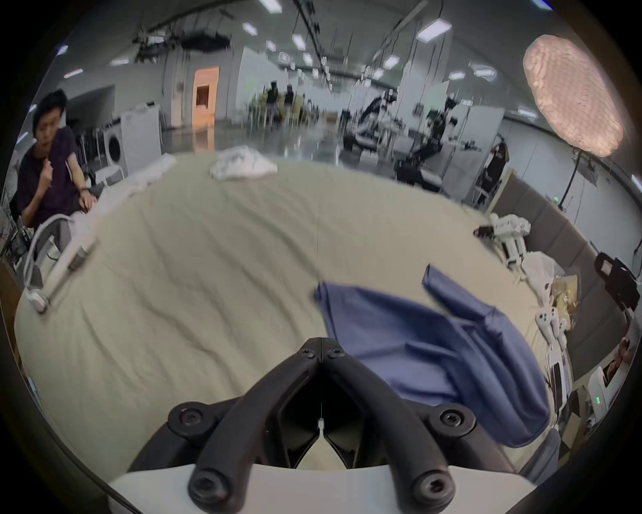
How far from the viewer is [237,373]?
6.91 inches

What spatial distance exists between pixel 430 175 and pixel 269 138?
320.7cm

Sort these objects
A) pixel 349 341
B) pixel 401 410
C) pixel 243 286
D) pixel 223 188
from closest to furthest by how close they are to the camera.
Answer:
pixel 401 410 < pixel 349 341 < pixel 243 286 < pixel 223 188

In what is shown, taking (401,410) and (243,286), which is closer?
(401,410)

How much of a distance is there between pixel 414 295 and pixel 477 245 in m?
0.502

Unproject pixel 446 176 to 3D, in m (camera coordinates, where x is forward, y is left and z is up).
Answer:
(2.564, -2.112, 1.361)

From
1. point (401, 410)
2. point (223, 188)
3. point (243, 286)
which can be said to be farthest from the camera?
point (223, 188)

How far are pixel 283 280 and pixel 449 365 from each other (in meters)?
0.284

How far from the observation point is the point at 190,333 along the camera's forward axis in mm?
193

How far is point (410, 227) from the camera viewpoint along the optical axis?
51.2cm

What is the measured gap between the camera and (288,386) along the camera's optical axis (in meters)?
0.064

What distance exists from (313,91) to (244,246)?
6.403 metres

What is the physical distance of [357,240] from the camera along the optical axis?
0.406m

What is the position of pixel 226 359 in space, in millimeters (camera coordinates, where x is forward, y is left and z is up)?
(184, 112, -121)

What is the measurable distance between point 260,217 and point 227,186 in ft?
0.675

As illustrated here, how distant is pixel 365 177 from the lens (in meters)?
0.781

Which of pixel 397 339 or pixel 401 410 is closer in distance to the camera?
pixel 401 410

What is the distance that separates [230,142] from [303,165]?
320.8cm

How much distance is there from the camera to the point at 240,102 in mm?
4162

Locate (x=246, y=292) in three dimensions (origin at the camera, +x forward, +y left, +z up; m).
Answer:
(0.258, 0.108, -0.051)

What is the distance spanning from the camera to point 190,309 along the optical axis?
0.216 metres

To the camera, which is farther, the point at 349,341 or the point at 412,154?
the point at 412,154

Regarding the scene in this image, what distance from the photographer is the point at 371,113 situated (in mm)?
2978
